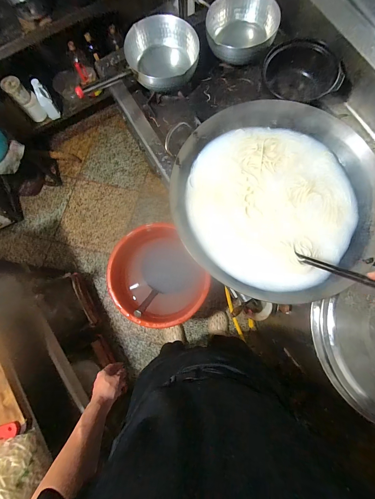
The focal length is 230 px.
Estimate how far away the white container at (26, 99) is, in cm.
131.5
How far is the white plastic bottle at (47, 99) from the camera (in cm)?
138.1
